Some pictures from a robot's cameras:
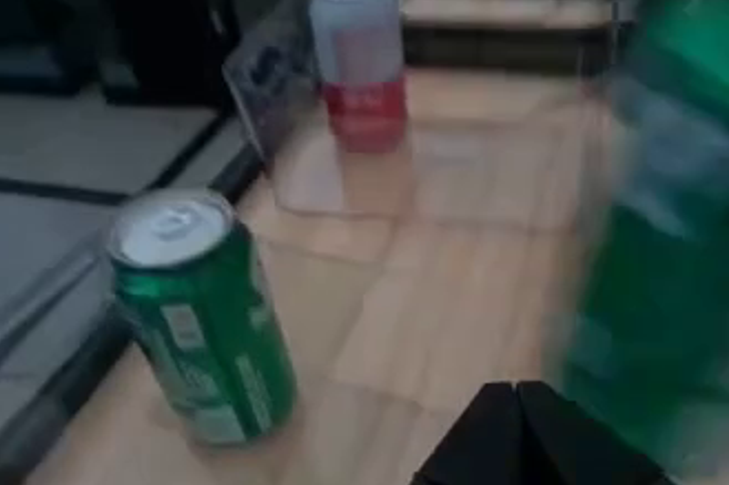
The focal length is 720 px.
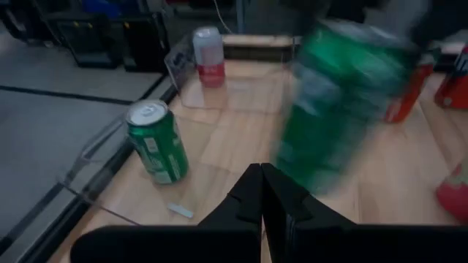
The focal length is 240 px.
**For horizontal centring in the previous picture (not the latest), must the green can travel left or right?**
right

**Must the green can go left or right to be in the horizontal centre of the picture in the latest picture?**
right

